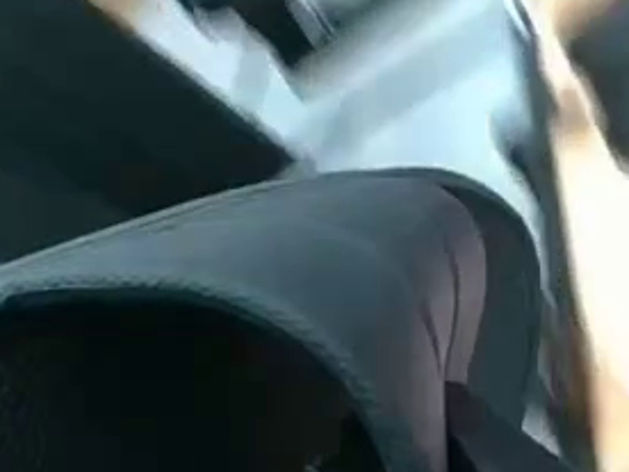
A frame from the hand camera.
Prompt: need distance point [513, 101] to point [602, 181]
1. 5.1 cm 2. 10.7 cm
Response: 2

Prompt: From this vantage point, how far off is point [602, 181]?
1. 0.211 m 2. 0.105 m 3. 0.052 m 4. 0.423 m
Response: 4

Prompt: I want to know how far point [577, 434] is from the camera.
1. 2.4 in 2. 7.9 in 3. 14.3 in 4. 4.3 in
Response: 3

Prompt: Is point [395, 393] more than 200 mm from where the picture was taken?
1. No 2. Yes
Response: 1

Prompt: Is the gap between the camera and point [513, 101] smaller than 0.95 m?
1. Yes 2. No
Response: 1

